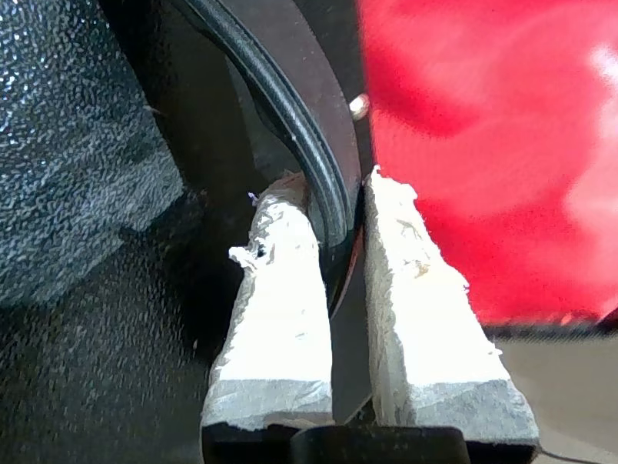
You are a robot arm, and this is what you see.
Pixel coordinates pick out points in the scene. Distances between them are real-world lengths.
how far between pixel [468, 113] and pixel [486, 1]
About 5.6 cm
What distance is pixel [468, 113] from the camera at?
About 27.2 cm
Say the depth of pixel [493, 193].
About 28.7 cm
Determine whether pixel [549, 399] is positioned farther from the camera than pixel [452, 237]. (yes/no)
Yes
How far from the camera would you say pixel [475, 250] is?
About 30.1 cm
I'd like the distance from the camera to pixel [515, 117].
About 27.2 cm
What is the Euclidean distance between pixel [475, 250] and pixel [452, 237]?
About 1.7 cm
